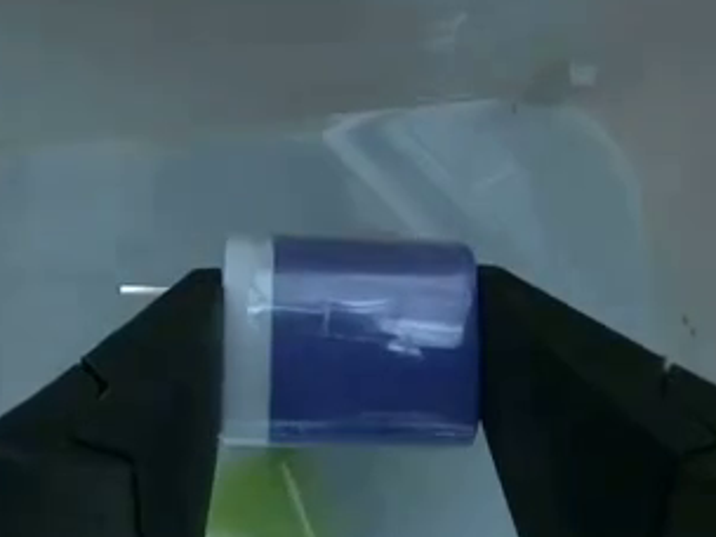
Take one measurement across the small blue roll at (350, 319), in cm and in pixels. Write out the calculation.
Physical span ~ 2.5 cm
Edge pixels: (350, 241), (350, 441)
Apparent span = 441 - 241 = 200 px
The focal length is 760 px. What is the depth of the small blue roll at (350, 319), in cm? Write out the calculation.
Distance = focal length * physical span / apparent span = 760 * 2.5 / 200 = 9.5 cm
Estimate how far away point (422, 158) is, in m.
0.15
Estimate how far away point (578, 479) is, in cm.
7.3
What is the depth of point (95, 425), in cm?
6.2
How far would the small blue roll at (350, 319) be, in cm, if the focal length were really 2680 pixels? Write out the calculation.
Distance = focal length * physical span / apparent span = 2680 * 2.5 / 200 = 33.5 cm
